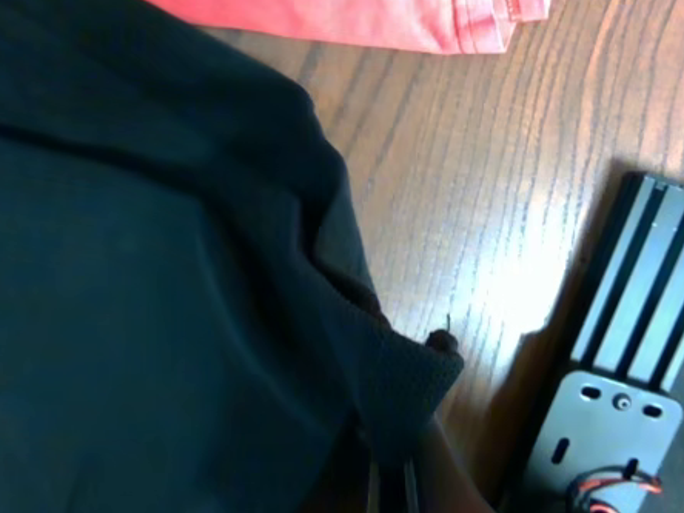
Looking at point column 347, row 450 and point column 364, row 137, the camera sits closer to point column 347, row 450.
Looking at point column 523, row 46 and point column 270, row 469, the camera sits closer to point column 523, row 46.
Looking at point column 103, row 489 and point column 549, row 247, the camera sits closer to point column 549, row 247.
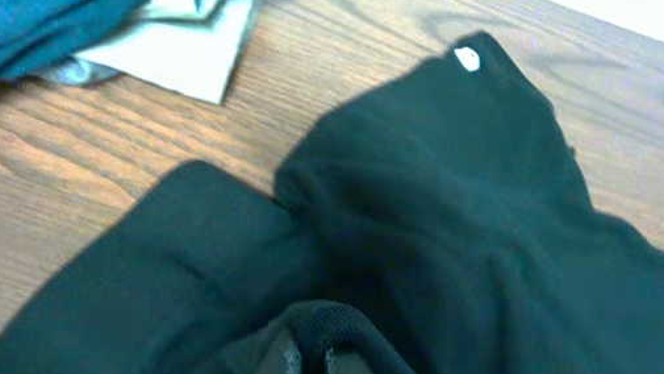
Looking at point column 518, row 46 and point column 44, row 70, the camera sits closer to point column 44, row 70.
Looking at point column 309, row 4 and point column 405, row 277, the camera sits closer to point column 405, row 277.
